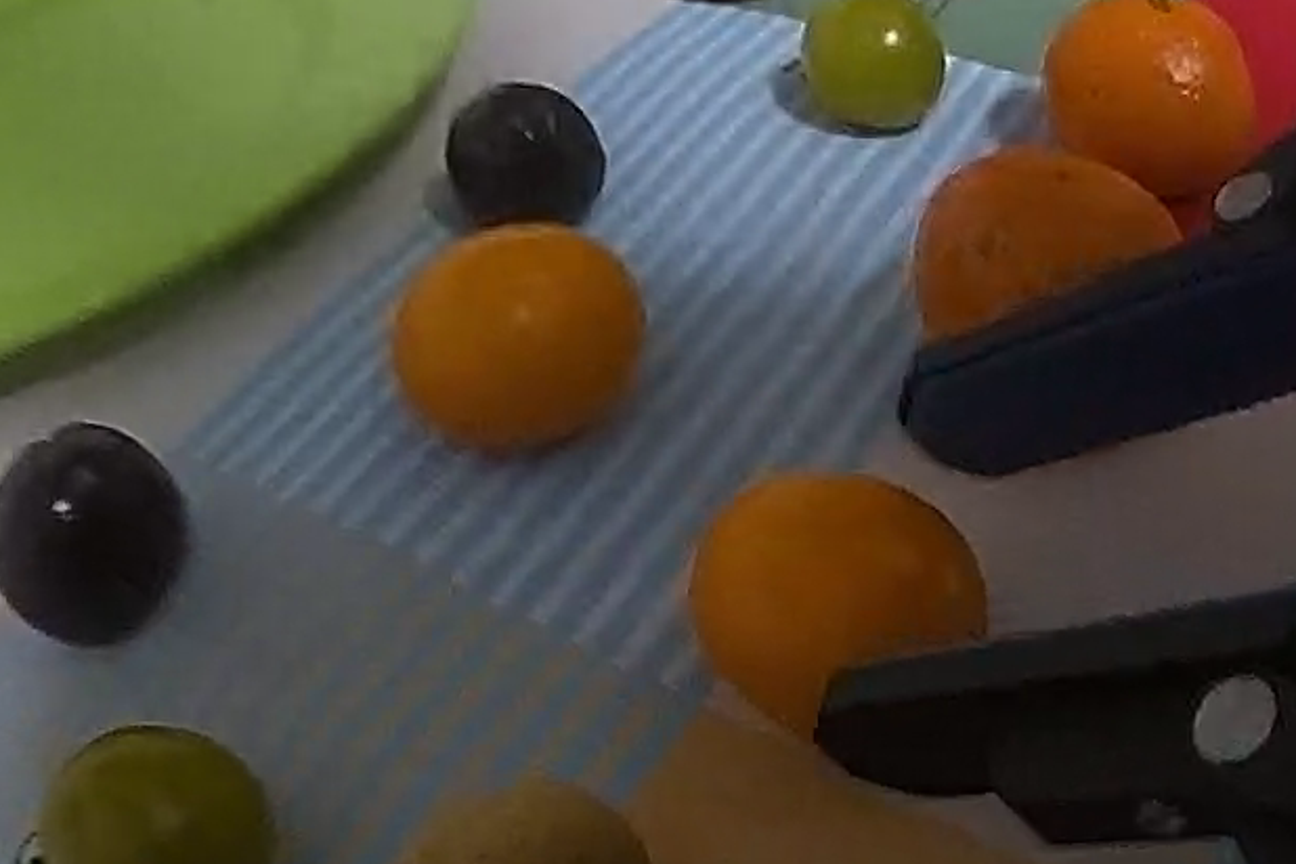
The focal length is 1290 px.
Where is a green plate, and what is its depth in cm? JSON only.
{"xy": [57, 128], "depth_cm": 28.1}
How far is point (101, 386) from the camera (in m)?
0.220
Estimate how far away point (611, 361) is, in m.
0.179
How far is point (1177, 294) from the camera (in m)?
0.109
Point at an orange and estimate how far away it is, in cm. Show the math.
Position in the image: (814, 573)
Edges: (705, 652), (944, 516)
Size in pixels = √((944 − 705)² + (652 − 516)²) = 275 px
Actual size ≈ 3.1 cm
Depth = focal length × actual size ÷ size in pixels = 1290 × 3.1 ÷ 275 = 14.5 cm
